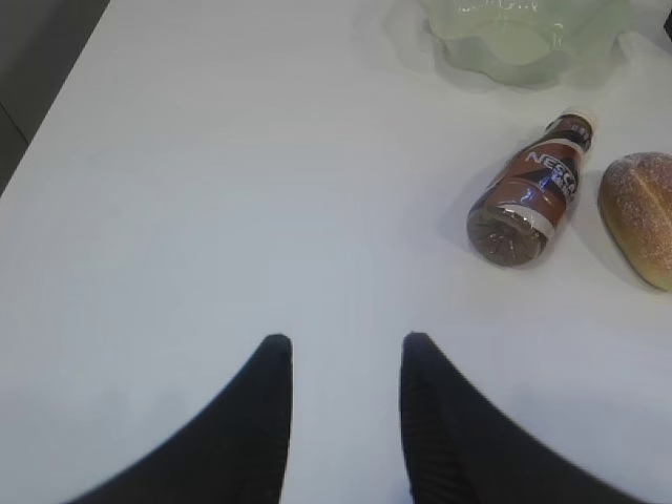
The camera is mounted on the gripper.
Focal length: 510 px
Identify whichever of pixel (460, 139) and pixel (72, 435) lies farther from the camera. pixel (460, 139)
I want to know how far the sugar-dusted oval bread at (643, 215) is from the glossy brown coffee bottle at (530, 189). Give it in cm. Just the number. 7.9
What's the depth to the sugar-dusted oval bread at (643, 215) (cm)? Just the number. 36.3
